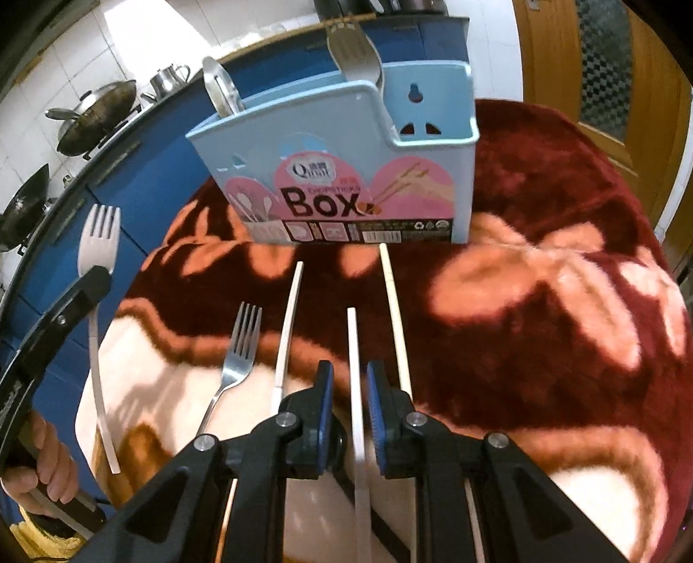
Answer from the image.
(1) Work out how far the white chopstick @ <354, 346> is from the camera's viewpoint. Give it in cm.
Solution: 12.9
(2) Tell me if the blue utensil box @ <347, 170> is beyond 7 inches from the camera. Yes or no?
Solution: No
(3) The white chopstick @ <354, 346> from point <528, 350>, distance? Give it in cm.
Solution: 9.0
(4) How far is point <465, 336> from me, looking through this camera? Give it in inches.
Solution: 4.9
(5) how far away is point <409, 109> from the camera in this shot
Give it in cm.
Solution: 15.5
